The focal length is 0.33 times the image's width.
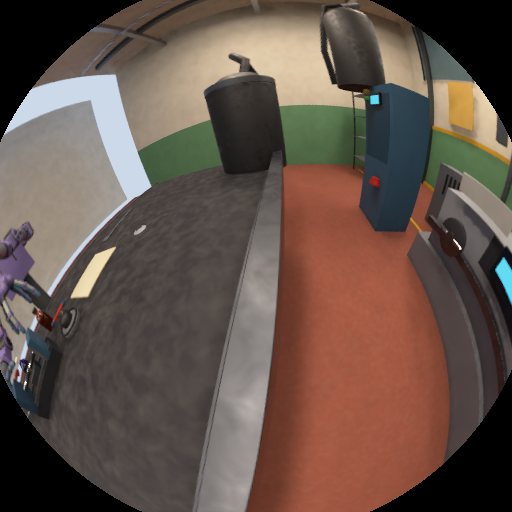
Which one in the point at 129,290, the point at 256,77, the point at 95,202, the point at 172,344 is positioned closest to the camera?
the point at 172,344

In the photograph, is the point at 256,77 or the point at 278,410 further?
the point at 278,410

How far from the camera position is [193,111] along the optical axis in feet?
9.872

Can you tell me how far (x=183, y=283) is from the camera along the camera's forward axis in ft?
1.230

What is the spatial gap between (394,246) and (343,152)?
3276 millimetres

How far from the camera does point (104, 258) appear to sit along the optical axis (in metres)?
0.535

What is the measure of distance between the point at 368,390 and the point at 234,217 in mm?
1253

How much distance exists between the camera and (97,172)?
382.7 centimetres

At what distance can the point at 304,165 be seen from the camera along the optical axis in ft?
12.304

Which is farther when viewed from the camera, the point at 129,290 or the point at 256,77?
the point at 256,77

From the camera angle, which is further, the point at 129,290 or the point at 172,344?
the point at 129,290

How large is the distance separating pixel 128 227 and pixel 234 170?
69.6 centimetres

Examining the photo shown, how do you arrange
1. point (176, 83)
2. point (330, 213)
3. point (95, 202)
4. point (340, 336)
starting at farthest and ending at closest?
point (95, 202) > point (176, 83) > point (330, 213) > point (340, 336)

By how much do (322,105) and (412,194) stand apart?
125.06 inches

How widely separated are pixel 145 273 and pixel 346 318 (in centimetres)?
124.6

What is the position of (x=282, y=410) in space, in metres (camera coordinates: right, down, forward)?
(0.159, 0.927, 0.704)

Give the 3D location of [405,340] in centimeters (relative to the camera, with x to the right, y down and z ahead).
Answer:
(110.3, 62.4, 78.4)

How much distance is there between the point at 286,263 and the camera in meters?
1.552

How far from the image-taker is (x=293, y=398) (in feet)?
2.462

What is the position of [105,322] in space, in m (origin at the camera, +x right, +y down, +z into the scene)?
(-0.421, 0.186, 0.312)

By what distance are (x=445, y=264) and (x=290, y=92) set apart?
4285mm

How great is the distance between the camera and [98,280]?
0.452 m

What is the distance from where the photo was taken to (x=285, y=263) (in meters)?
1.554
